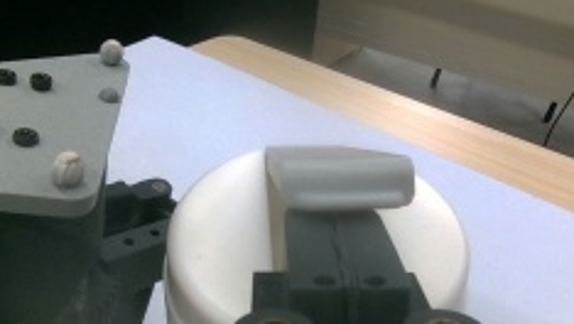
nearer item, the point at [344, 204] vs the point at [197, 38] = point at [344, 204]
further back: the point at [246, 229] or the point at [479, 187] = point at [479, 187]
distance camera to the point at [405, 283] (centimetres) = 7.8
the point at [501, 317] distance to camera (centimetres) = 26.1
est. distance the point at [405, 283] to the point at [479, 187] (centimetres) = 29.5
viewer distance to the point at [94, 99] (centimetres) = 11.6
